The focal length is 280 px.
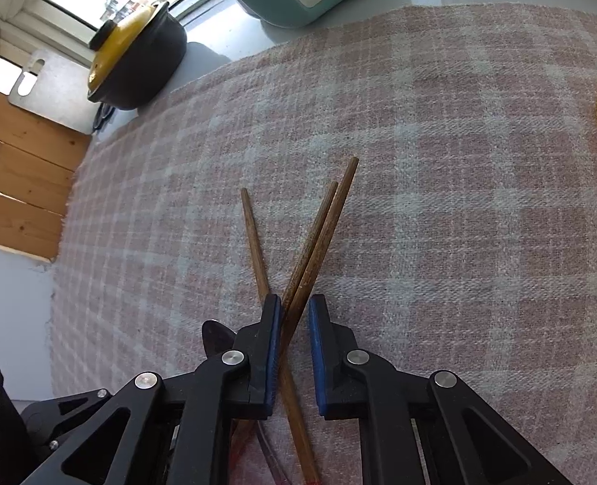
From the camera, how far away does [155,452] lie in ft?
0.168

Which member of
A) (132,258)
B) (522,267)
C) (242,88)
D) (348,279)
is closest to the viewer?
(522,267)

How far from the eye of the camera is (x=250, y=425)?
136 millimetres

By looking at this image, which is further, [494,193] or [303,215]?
[303,215]

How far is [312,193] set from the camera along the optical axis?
14.9 centimetres

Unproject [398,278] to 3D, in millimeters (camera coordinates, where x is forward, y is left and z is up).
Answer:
(118, -44, -16)

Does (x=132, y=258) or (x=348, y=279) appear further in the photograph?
(x=132, y=258)

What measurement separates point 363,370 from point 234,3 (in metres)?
0.427

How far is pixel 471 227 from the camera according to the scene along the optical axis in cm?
10.6

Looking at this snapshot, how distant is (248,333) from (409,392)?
2.23 inches

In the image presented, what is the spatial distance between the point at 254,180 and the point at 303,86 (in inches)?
2.82

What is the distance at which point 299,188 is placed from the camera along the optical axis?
15.4 centimetres

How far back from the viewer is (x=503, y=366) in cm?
8.6

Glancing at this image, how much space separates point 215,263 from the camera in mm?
174

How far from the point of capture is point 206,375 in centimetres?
7.0

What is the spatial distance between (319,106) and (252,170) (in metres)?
0.058

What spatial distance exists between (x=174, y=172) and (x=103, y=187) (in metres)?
0.186

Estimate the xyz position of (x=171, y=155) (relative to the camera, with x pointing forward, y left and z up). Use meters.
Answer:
(0.231, 0.115, 0.078)

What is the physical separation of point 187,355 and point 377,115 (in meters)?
0.190

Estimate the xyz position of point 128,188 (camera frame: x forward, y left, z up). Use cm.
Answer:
(26.7, 18.6, 5.8)

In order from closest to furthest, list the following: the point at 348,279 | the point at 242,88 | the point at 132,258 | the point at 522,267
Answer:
the point at 522,267 → the point at 348,279 → the point at 242,88 → the point at 132,258

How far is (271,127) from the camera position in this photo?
174mm
